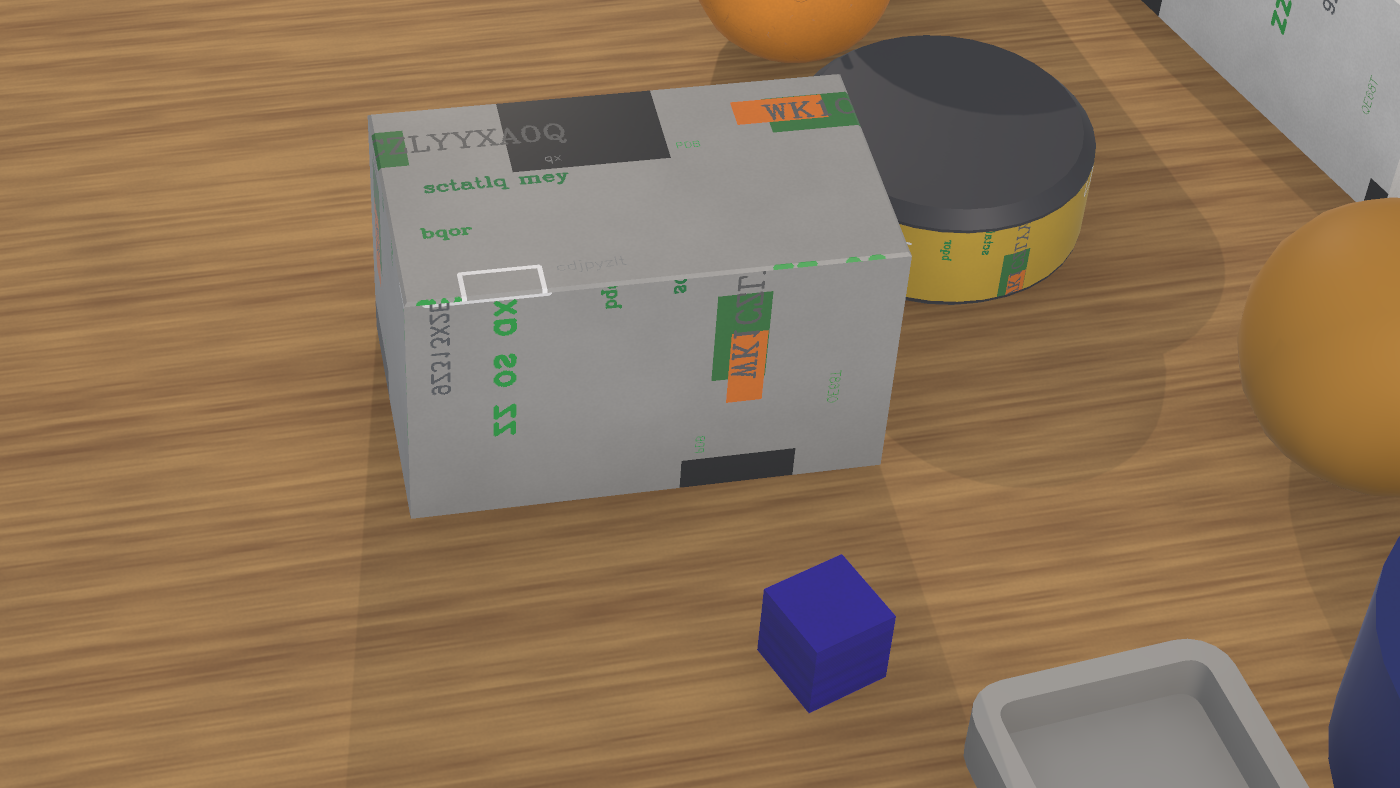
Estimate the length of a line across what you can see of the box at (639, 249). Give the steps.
True span: about 10.1 cm
Endpoints: (626, 93), (661, 489)
Span in the image = sqrt((661 - 626)^2 + (489 - 93)^2) = 398 px
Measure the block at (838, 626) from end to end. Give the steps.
True span: about 3.3 cm
Endpoints: (766, 660), (885, 604)
Span in the image = sqrt((885 - 766)^2 + (660 - 604)^2) = 132 px
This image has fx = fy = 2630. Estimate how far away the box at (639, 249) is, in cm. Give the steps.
Depth = focal length * true span / span in the image = 2630 * 10.1 / 398 = 66.7 cm
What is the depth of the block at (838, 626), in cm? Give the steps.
Depth = focal length * true span / span in the image = 2630 * 3.3 / 132 = 65.8 cm
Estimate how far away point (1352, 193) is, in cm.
77.1
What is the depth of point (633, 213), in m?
0.637
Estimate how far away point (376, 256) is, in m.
0.682
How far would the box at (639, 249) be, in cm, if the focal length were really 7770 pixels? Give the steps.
Depth = focal length * true span / span in the image = 7770 * 10.1 / 398 = 197.2 cm
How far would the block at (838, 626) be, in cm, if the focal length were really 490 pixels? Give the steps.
Depth = focal length * true span / span in the image = 490 * 3.3 / 132 = 12.2 cm
